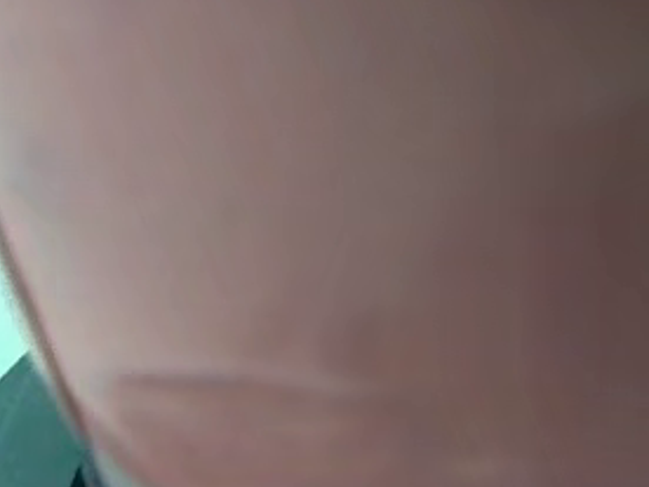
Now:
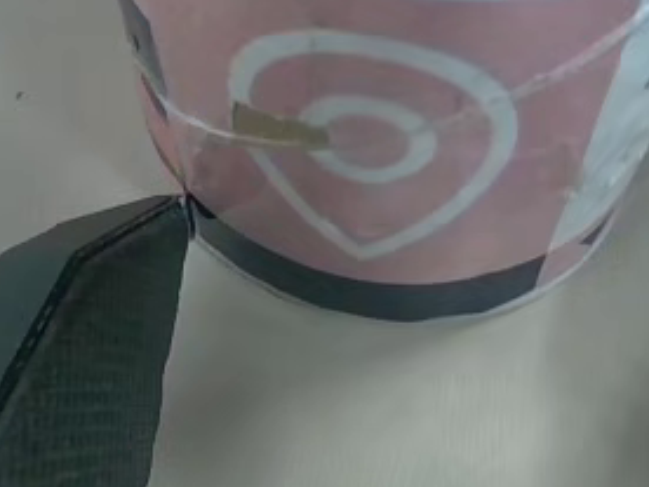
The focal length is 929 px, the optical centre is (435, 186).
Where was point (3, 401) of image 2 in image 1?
on the gripper
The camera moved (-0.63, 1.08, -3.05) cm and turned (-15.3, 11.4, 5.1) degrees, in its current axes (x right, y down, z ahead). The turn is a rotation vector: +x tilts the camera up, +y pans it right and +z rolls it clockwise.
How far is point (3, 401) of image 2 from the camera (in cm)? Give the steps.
Same point in image 1: it moves with the camera, so can't triangulate
Depth ≈ 6.1 cm
